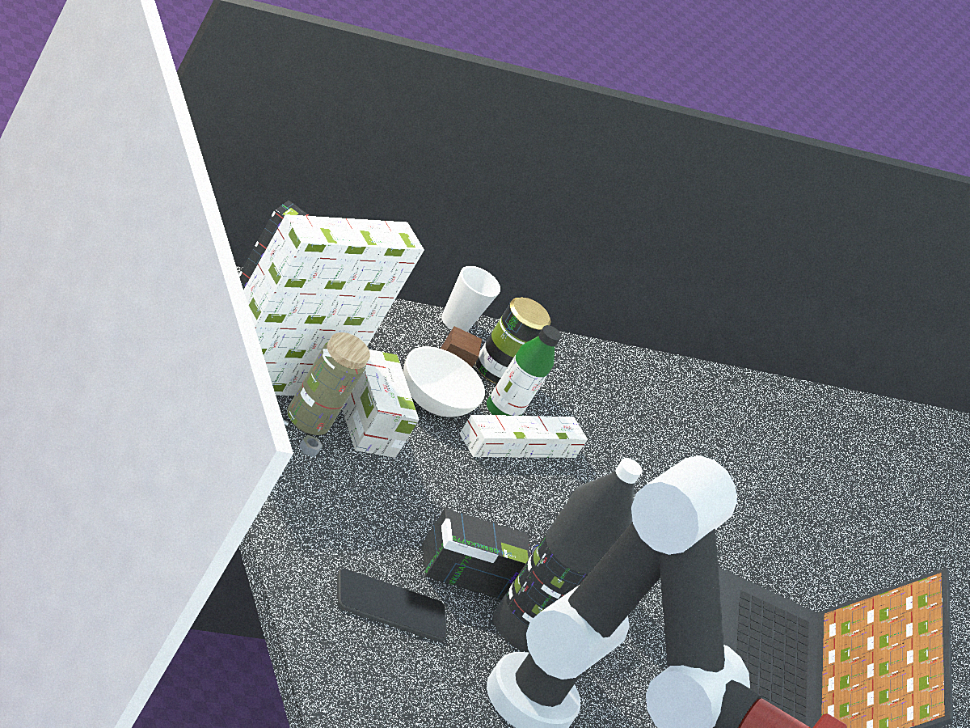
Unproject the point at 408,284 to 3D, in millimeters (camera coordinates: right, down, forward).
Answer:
(-119, -124, 4959)

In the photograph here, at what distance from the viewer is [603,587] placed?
3.984 m

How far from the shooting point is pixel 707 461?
3941mm

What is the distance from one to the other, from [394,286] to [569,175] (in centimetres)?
64.2

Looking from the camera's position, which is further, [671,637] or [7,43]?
[7,43]

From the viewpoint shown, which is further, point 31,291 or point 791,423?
point 791,423

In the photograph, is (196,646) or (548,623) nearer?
(548,623)

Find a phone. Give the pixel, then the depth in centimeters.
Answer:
(391, 605), 415.2 centimeters

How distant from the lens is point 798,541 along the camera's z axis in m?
4.713

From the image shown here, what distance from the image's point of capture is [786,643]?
14.722 feet

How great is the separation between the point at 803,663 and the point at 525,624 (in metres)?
0.484

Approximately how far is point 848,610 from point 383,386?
750 mm

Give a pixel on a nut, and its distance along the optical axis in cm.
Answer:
(310, 446), 431.5 cm

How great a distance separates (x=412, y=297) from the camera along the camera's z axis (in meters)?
4.981

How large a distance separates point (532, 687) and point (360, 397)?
1.730ft

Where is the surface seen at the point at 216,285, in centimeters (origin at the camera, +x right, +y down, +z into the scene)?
(-30.5, -8.9, 362.0)

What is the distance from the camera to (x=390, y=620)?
412.8 centimetres

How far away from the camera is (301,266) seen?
4208 millimetres

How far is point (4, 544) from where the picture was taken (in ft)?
13.291
